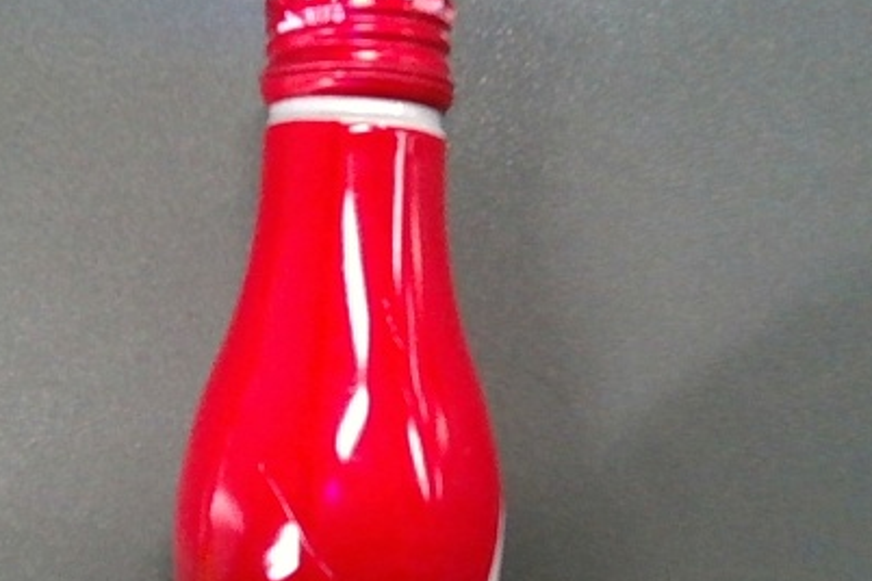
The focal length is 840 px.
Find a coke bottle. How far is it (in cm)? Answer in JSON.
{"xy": [339, 493], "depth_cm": 11.0}
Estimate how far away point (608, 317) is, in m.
0.15
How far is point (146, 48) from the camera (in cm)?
15.0
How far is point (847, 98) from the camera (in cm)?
14.7
